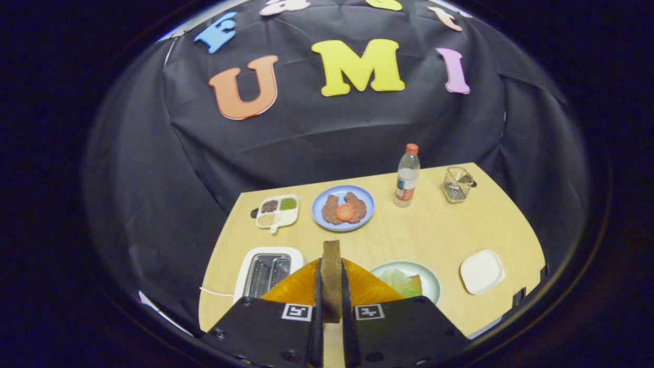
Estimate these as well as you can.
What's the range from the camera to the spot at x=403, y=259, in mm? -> 363
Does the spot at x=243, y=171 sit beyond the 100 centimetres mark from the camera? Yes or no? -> No.
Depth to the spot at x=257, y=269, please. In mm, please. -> 252
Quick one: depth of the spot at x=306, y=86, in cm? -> 57
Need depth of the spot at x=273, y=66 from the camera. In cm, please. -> 49
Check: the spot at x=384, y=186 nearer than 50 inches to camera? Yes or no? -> Yes.
